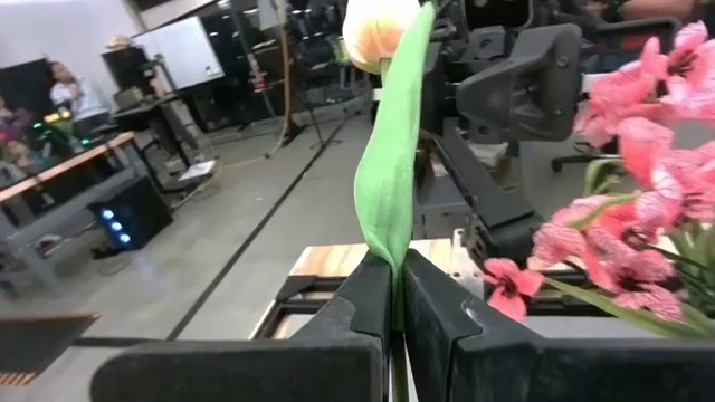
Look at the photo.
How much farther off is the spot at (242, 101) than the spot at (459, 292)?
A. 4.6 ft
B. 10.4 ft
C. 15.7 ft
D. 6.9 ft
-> C. 15.7 ft
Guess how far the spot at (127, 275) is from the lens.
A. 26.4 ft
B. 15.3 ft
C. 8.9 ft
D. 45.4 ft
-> C. 8.9 ft
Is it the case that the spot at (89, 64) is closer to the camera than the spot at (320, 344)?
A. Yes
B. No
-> B. No
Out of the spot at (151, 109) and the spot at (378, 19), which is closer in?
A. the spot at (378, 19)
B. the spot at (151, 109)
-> A. the spot at (378, 19)
